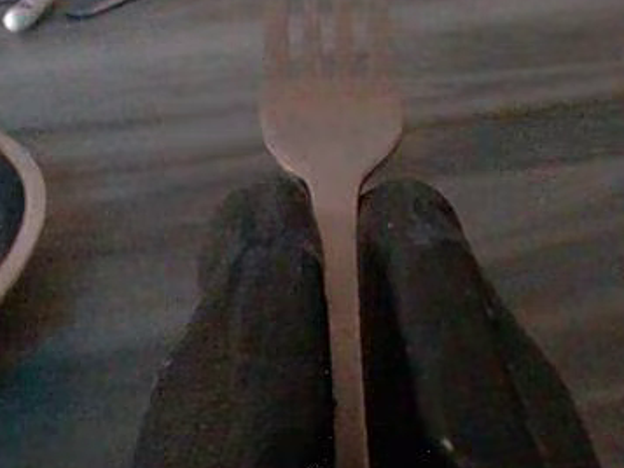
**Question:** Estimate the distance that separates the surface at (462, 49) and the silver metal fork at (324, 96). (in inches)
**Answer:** ~8.9 inches

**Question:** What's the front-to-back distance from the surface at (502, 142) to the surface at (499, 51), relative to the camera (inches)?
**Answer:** ~2.5 inches

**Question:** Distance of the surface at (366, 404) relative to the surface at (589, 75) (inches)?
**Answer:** ~10.5 inches

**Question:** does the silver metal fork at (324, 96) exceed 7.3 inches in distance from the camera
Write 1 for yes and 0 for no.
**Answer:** 0

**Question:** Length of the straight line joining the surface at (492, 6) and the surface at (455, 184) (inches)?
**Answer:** ~6.8 inches

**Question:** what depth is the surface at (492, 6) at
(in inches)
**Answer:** ~14.4 inches

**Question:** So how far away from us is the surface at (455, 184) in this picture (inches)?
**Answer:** ~9.3 inches

